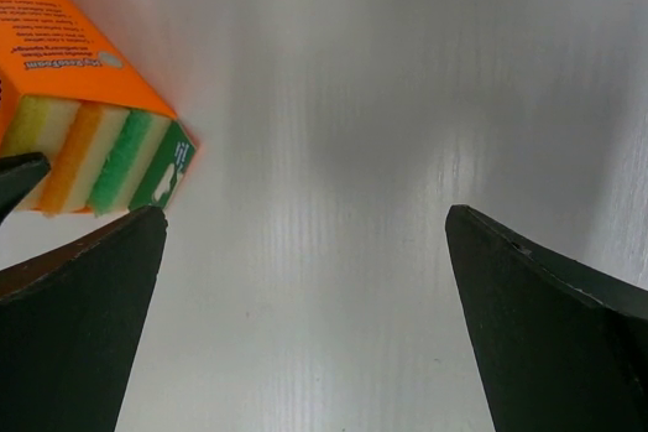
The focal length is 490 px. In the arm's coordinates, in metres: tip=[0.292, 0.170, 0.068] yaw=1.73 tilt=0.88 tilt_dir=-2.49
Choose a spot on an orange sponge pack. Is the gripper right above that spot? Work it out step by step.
Orange sponge pack: at (34, 79)
Spot straight below the gripper: (372, 184)
Offset right in the picture ~ -0.130 m
Offset up in the picture ~ 0.040 m
Picture right, in the arm's axes = (cos(yaw), sin(yaw)) = (cos(1.73), sin(1.73)) = (-0.159, 0.987)
Picture up, in the arm's axes = (-sin(yaw), cos(yaw)) = (-0.987, -0.159)
Move = offset right * picture right + offset up * picture up = -0.130 * (-0.159, 0.987) + 0.040 * (-0.987, -0.159) = (-0.019, -0.135) m
New position = tip + move = (0.292, 0.170) + (-0.019, -0.135) = (0.273, 0.035) m
Length of the move = sqrt((-0.019)**2 + (-0.135)**2) = 0.136 m
Lined up (within 0.02 m)? 0.136 >= 0.02, so no
